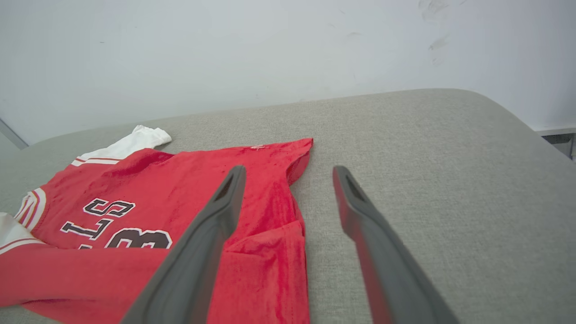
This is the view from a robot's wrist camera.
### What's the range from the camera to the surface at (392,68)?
About 564 millimeters from the camera.

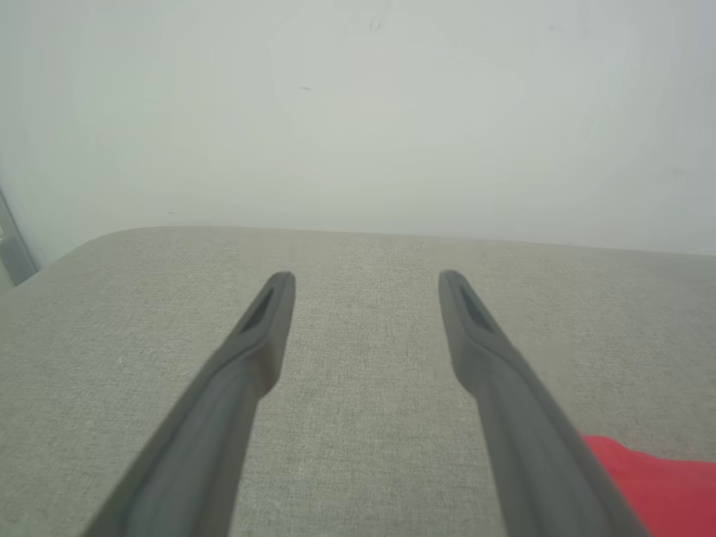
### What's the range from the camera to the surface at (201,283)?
About 387 millimeters from the camera.

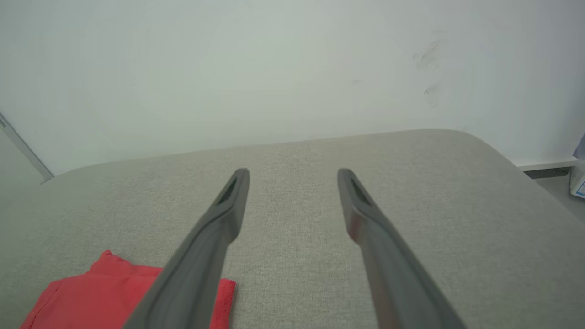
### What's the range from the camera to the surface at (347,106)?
About 652 millimeters from the camera.

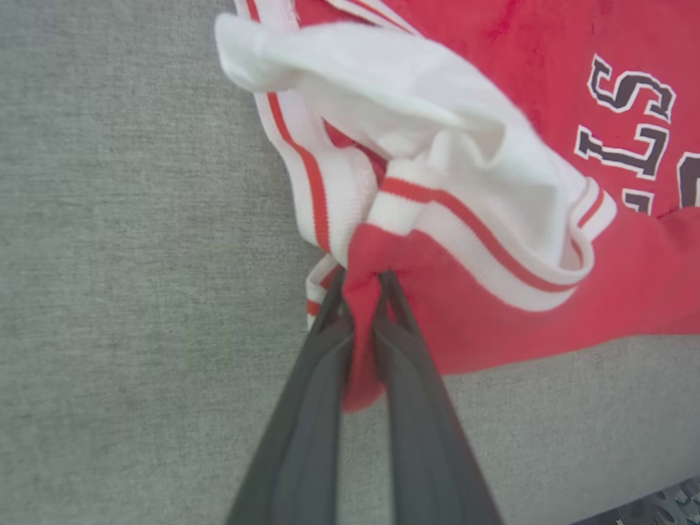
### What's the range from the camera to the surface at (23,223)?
About 121 millimeters from the camera.

